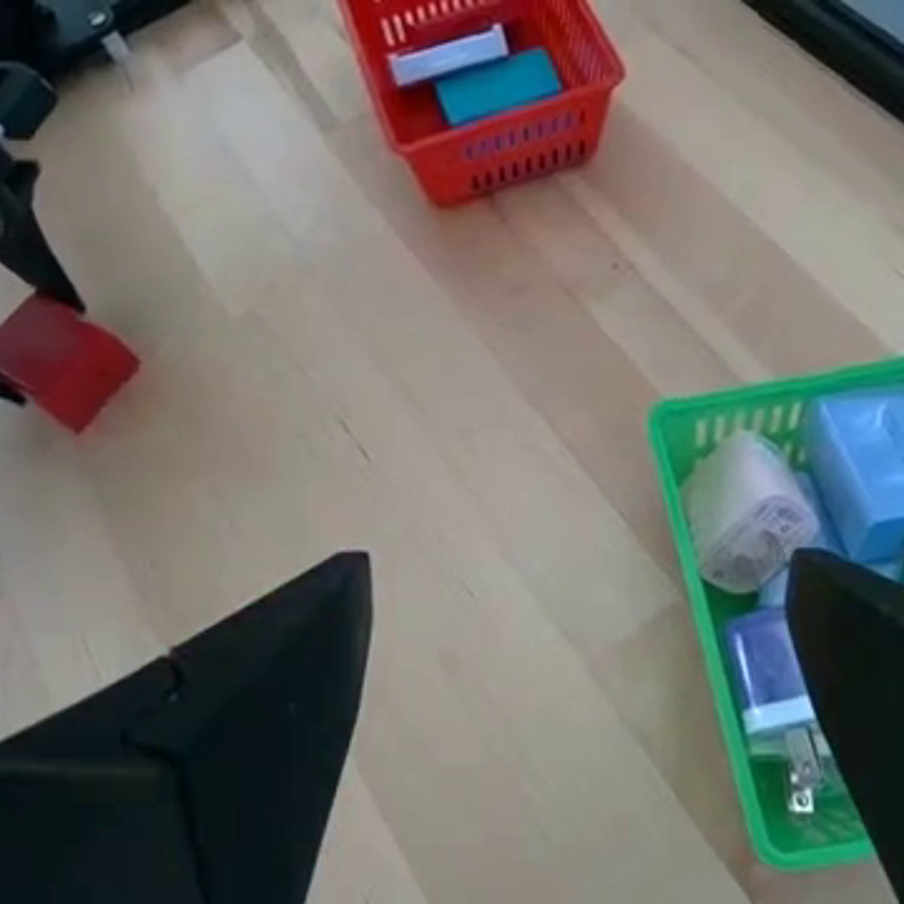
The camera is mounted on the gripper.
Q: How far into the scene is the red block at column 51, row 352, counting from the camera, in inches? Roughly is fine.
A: about 15 in
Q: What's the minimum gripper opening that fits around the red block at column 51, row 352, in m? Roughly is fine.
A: about 0.06 m
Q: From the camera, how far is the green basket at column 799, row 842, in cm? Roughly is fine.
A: about 23 cm
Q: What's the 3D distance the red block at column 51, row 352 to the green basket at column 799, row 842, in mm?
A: about 366 mm
